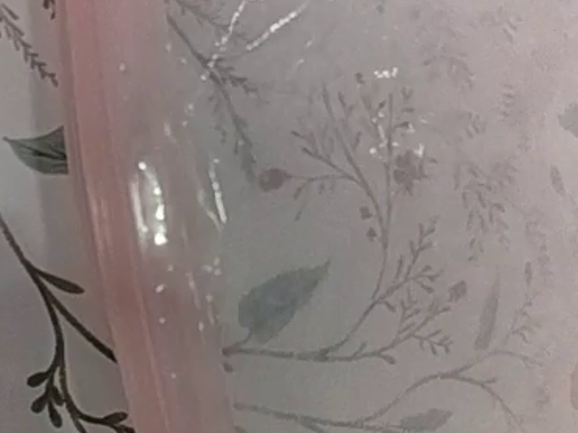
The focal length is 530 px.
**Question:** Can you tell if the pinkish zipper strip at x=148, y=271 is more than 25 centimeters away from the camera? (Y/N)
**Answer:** N.

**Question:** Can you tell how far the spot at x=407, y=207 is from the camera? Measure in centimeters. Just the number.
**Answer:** 16.5

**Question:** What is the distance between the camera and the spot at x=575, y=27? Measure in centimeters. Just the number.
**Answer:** 24.7

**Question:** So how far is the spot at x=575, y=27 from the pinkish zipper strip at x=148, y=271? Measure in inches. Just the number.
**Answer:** 10.1

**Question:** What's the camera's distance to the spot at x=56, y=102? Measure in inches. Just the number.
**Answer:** 4.1

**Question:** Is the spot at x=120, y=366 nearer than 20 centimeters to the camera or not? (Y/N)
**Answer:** Y.

